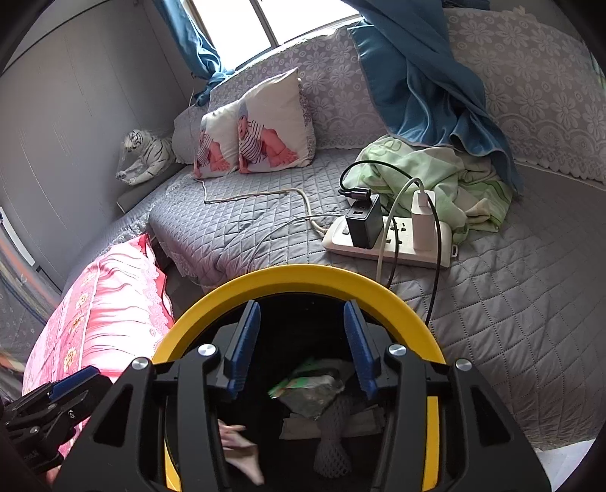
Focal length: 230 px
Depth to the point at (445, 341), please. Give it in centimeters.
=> 20.1 cm.
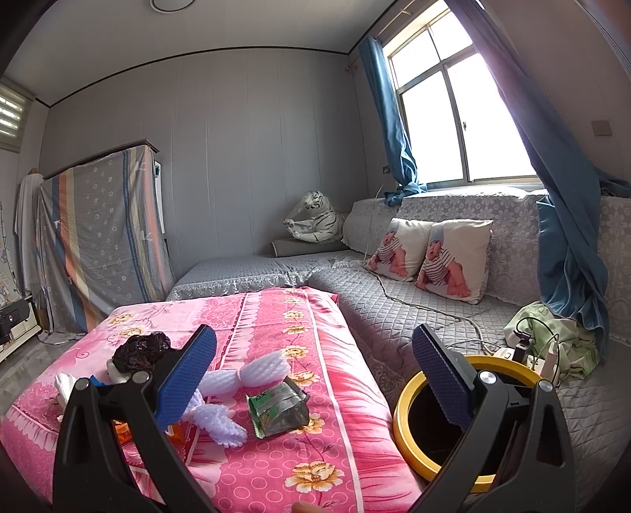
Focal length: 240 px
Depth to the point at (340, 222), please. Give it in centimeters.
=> 244.7 cm.
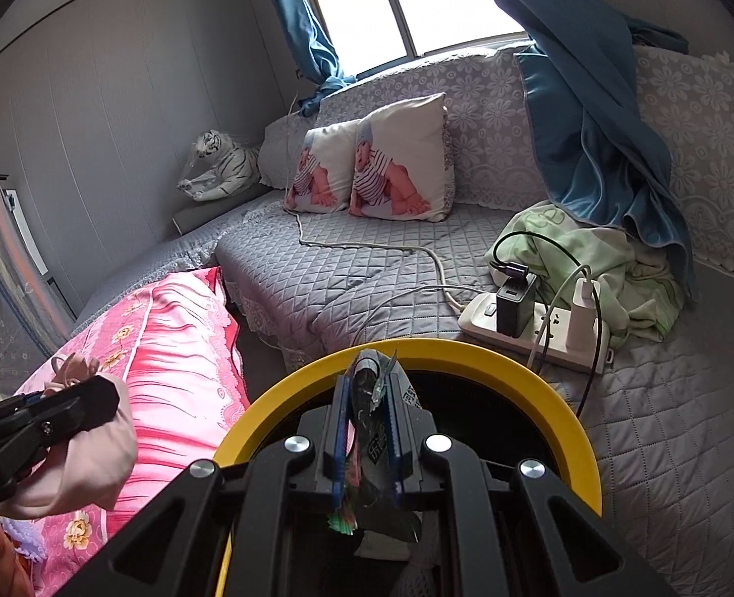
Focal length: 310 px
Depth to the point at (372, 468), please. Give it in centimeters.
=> 10.0 cm.
